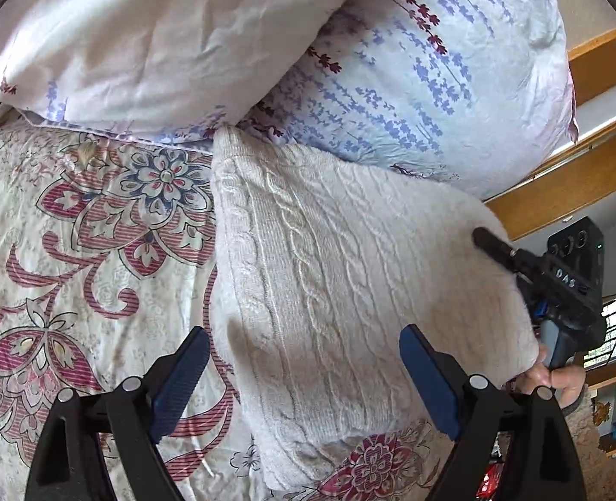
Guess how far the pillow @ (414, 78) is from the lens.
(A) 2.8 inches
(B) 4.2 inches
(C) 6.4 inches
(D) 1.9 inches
C
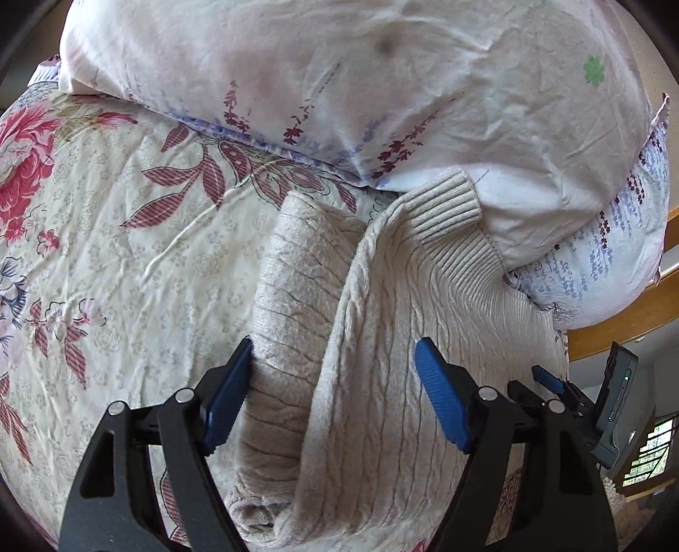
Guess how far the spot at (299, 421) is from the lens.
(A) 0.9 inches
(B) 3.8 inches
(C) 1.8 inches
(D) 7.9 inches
B
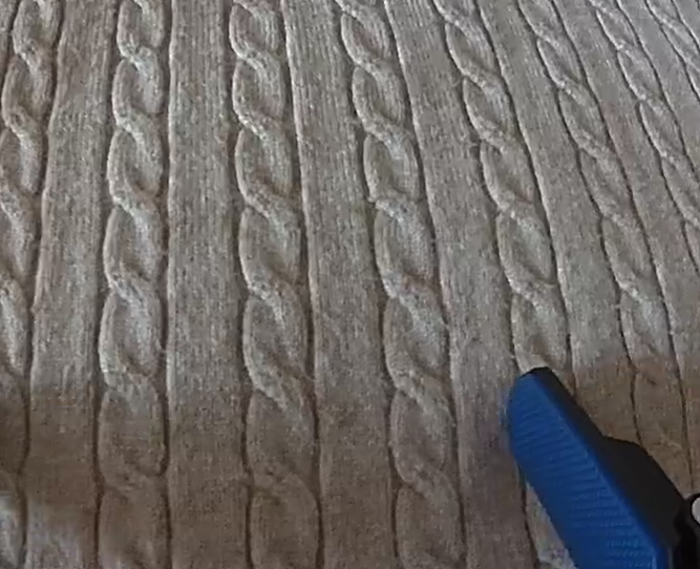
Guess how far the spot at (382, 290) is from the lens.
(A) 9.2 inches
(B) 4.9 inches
B
